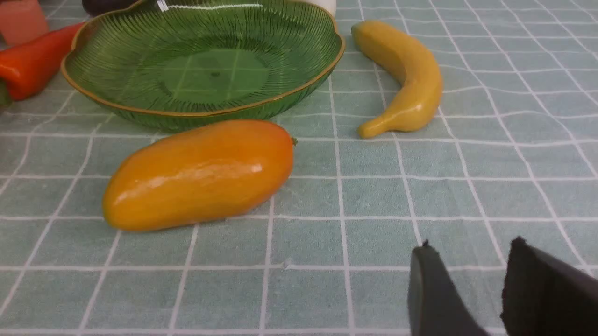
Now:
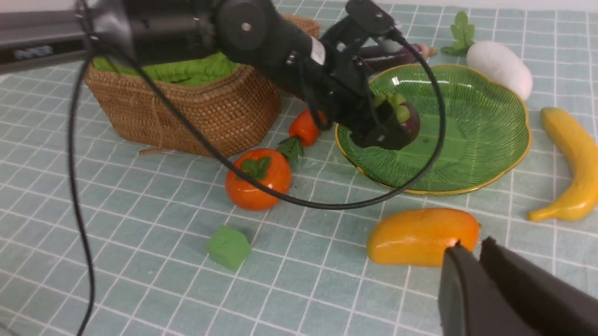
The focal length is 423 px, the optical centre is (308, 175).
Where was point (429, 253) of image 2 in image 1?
[215, 187]
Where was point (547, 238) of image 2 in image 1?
[389, 154]
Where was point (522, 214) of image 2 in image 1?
[351, 133]
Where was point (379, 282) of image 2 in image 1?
[139, 268]
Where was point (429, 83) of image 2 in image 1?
[210, 9]
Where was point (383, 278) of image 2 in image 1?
[147, 260]
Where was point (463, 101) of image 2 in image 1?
[259, 32]
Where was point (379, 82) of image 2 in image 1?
[141, 7]
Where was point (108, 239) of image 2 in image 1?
out of view
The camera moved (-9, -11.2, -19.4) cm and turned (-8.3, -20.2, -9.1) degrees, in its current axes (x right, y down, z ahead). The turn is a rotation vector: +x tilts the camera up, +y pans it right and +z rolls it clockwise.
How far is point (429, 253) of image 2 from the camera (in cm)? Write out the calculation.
Match in image 1: (215, 187)
Lens distortion: small
Without the rotation = (215, 187) rotated by (8.3, 20.2, 9.1) degrees = (370, 122)
Parallax in y = 122 − 253 = -131 px
Pixels from centre = 122 − 175 = -53 px
Depth = (focal length × move down − pixels from centre × move ahead) / parallax = (423 × (-11.2) − (-53) × (-19.4)) / (-131) = (-4737.6 − 1028.2) / (-131) = -5765.8 / (-131) = 44.0 cm
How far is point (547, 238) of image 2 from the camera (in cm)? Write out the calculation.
Match in image 1: (389, 154)
Lens distortion: small
Without the rotation = (389, 154) rotated by (8.3, 20.2, 9.1) degrees = (574, 112)
Parallax in y = 112 − 238 = -126 px
Pixels from centre = 112 − 175 = -63 px
Depth = (focal length × move down − pixels from centre × move ahead) / parallax = (423 × (-11.2) − (-63) × (-19.4)) / (-126) = (-4737.6 − 1222.2) / (-126) = -5959.8 / (-126) = 47.3 cm
